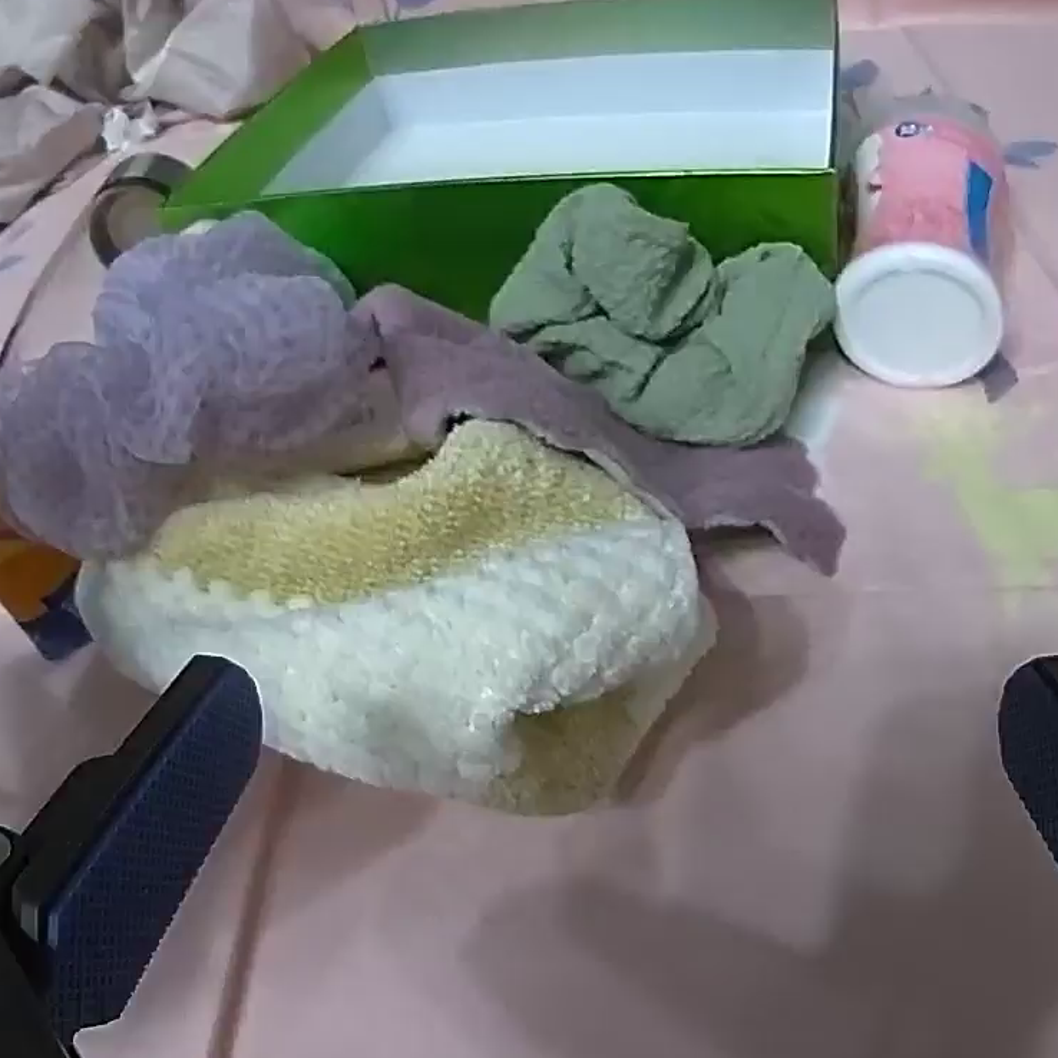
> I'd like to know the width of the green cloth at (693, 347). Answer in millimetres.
roughly 59 millimetres
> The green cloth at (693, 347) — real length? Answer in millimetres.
About 94 millimetres, I think.
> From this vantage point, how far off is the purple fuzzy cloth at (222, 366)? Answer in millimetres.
The depth is 172 millimetres.
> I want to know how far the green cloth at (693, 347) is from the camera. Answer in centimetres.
Maybe 26.6 centimetres.
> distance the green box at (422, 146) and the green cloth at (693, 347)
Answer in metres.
0.288 metres or so.
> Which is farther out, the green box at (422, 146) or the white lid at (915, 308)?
The more distant is the green box.
